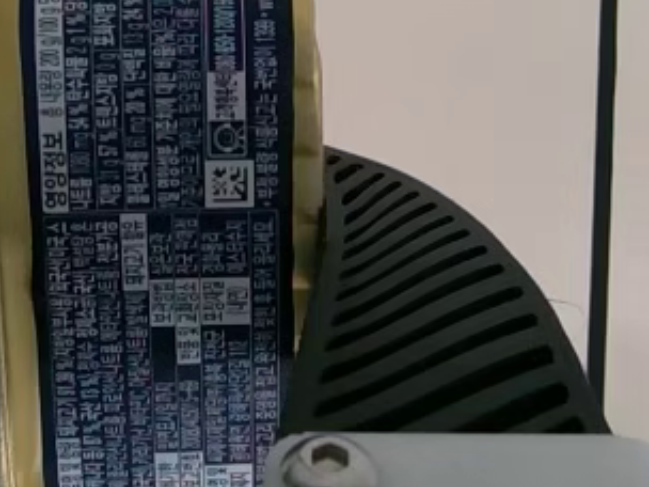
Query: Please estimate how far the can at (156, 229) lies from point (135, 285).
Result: About 0.8 cm.
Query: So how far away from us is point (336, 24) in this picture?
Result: About 54.8 cm.
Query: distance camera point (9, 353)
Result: About 11.3 cm.
